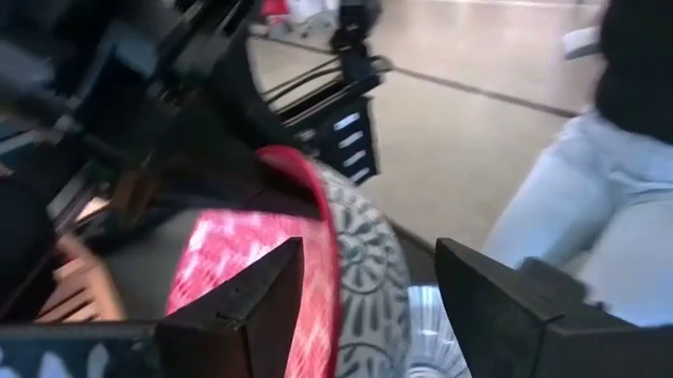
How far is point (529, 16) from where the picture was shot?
93.78 inches

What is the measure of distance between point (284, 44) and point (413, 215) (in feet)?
8.054

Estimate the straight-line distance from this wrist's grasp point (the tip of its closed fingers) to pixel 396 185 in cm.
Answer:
140.4

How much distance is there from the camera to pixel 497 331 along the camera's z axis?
0.071 m

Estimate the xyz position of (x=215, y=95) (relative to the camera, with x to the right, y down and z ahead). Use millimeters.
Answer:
(-45, -35, 122)

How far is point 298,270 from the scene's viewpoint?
0.095m

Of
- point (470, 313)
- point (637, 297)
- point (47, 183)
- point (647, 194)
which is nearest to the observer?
point (470, 313)

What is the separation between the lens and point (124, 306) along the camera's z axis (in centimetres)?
35.3

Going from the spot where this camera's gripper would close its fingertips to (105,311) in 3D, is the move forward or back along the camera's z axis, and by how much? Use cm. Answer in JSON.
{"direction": "forward", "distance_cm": 22.3}

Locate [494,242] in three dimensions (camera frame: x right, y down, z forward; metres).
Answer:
(0.331, 0.106, 0.722)

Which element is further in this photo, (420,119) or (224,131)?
(420,119)

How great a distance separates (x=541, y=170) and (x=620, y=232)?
17.9 cm

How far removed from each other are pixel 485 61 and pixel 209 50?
2267mm

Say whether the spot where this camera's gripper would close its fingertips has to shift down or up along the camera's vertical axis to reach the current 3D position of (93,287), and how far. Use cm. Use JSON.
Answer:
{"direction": "down", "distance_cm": 8.2}

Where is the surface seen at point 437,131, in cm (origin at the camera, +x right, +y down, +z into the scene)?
(49.2, -30.3, 169.9)

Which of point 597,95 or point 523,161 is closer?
point 597,95

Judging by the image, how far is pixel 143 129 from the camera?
0.102m

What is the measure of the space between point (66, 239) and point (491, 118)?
5.703 ft

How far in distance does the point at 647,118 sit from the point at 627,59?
0.326ft

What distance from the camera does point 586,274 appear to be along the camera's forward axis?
570mm

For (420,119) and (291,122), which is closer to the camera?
(291,122)

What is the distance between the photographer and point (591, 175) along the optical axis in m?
0.616

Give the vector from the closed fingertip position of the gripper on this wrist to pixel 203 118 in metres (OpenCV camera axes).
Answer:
(-0.057, -0.045, 0.009)

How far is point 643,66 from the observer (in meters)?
0.518

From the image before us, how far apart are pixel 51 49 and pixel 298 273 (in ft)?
0.298

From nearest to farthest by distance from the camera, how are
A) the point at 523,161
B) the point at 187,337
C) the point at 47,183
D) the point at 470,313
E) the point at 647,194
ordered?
1. the point at 187,337
2. the point at 470,313
3. the point at 47,183
4. the point at 647,194
5. the point at 523,161

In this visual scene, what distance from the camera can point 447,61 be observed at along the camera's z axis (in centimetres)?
213.4
